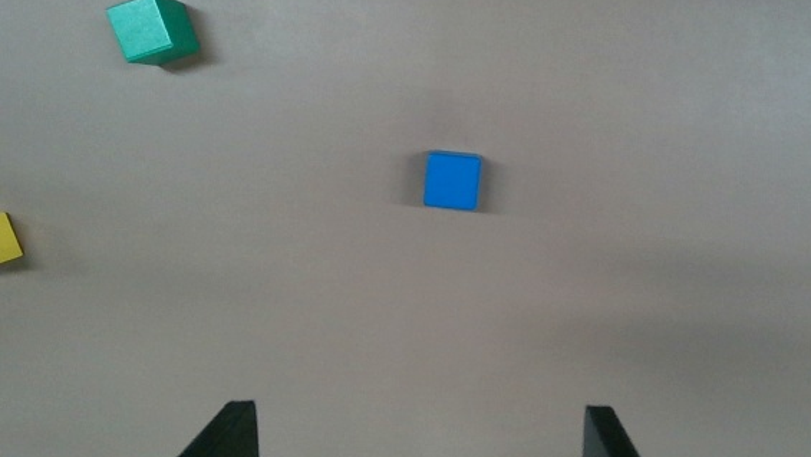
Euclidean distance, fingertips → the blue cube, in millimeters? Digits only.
361

